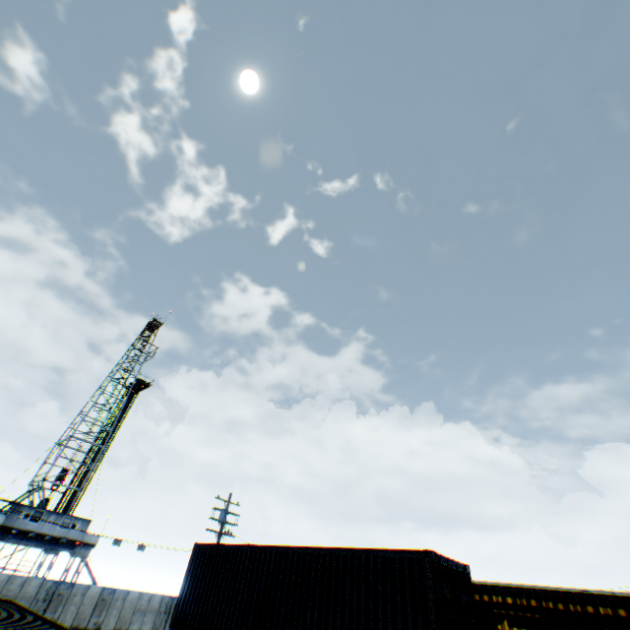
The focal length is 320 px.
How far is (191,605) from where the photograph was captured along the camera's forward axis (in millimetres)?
13391

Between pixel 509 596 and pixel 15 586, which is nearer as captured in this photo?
pixel 509 596

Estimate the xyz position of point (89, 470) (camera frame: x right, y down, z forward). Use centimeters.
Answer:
(-2880, 1976, 4016)

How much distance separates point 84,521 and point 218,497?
2017 centimetres

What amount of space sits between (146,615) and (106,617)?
3.64m

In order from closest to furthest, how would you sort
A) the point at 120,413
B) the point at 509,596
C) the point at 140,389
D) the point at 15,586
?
the point at 509,596 → the point at 15,586 → the point at 120,413 → the point at 140,389

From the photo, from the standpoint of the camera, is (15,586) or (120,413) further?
(120,413)

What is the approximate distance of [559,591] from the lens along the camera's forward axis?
12055mm

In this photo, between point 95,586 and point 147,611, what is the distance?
5.82 m

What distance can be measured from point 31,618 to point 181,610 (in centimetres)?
533

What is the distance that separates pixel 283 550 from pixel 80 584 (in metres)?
28.9

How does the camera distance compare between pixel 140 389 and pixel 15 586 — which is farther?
pixel 140 389

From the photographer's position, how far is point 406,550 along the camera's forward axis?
9242 millimetres

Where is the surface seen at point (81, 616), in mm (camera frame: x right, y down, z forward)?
(-19981, 25786, 26922)

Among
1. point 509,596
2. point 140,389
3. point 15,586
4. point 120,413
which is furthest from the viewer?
point 140,389

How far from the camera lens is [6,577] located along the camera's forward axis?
24703 mm

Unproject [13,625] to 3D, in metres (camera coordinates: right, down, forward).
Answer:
(-9.41, 9.69, 9.83)

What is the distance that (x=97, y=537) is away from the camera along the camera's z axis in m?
33.2

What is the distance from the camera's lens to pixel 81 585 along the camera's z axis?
90.6 ft

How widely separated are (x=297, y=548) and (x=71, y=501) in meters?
41.1

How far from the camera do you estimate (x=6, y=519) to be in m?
28.2

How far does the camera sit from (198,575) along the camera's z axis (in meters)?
14.1

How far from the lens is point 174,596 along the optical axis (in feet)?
106
